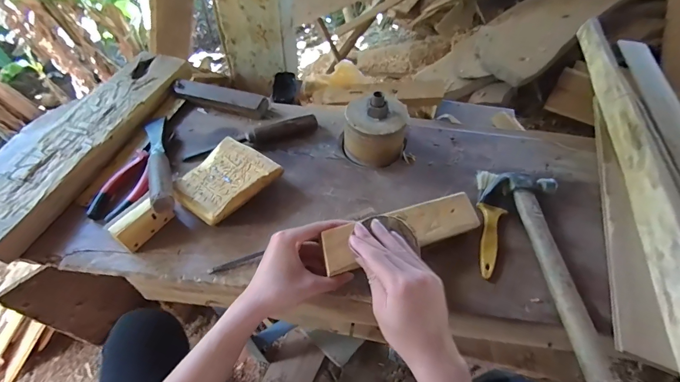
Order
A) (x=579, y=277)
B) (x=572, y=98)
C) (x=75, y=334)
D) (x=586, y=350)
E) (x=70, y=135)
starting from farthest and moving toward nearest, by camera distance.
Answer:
(x=572, y=98), (x=75, y=334), (x=70, y=135), (x=579, y=277), (x=586, y=350)

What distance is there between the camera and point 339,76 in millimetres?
794

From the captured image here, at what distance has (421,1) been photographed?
82.56 inches

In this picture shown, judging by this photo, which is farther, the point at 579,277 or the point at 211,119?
the point at 211,119

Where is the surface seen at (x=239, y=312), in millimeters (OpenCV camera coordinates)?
(-114, 138, 381)

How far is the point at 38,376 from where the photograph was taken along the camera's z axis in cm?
115.4

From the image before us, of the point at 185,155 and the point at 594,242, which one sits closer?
the point at 594,242

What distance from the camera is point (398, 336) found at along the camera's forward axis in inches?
13.80

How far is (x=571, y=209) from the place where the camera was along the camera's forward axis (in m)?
0.519

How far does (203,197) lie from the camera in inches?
18.81

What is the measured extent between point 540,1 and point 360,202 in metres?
1.886

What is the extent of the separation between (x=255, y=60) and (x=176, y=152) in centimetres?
39.0

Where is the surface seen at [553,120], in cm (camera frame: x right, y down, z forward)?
(112.1, -37.2, 177.4)

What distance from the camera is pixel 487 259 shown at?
17.83 inches

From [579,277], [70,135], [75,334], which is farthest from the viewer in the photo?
[75,334]

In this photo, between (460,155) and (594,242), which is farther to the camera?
(460,155)

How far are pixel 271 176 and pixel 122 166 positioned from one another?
0.840 ft

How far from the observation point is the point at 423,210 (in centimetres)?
45.4

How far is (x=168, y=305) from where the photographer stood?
3.316 feet

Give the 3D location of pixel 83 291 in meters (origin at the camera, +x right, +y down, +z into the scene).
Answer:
(-0.740, 0.290, 0.971)

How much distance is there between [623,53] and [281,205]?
83.2 cm

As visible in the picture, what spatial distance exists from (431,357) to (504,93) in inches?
62.05

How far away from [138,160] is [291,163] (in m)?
0.250
